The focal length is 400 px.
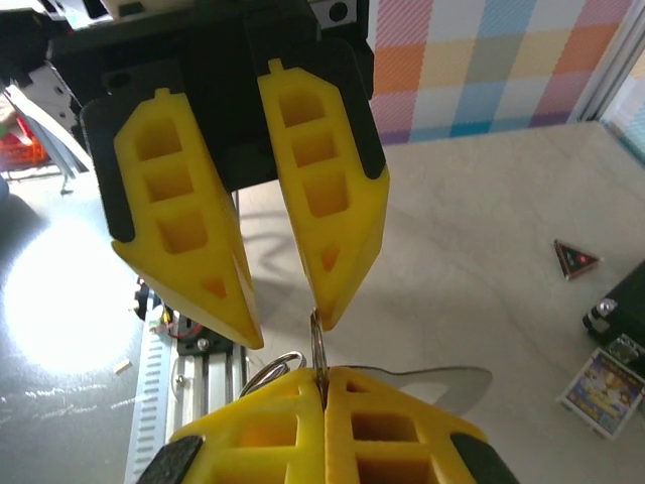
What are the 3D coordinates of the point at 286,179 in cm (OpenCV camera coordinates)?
(-0.7, -1.5, 9.4)

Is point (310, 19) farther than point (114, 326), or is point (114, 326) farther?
point (114, 326)

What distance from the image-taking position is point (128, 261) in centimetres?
8.9

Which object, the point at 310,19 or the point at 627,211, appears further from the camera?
the point at 627,211

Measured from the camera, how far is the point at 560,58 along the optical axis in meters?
0.722

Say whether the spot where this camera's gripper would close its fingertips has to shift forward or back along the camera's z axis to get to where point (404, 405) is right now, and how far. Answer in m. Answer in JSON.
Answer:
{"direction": "back", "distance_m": 0.021}

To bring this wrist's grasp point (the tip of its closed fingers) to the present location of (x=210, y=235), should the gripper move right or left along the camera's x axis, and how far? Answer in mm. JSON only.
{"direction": "left", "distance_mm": 26}

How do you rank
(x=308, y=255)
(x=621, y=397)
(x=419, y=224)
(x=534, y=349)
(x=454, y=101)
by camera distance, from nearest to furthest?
(x=308, y=255)
(x=621, y=397)
(x=534, y=349)
(x=419, y=224)
(x=454, y=101)

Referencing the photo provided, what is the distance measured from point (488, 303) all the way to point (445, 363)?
0.112m

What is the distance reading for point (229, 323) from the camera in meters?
0.089

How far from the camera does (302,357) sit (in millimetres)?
485

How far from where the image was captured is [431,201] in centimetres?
65.8

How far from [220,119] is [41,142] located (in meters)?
0.705

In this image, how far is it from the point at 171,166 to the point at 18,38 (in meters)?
0.394

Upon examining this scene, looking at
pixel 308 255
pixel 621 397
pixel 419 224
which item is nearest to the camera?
pixel 308 255

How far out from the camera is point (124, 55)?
10.7cm

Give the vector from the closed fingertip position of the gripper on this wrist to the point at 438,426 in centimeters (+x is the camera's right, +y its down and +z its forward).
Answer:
(1.9, -0.5, -2.7)

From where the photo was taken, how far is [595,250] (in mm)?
585

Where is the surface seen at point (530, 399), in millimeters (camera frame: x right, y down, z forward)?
(250, 184, 461)

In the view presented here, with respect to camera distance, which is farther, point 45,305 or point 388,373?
point 45,305

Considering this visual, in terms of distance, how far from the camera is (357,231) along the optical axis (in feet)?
0.304

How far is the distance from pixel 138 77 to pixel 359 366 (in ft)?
1.460

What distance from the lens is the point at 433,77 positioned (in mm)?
710

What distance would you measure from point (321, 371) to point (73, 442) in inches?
19.65

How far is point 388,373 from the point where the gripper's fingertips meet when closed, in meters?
0.421

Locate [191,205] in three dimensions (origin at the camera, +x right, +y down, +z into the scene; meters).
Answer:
(-0.030, -0.009, 0.093)

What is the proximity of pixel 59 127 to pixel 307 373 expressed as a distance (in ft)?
1.353
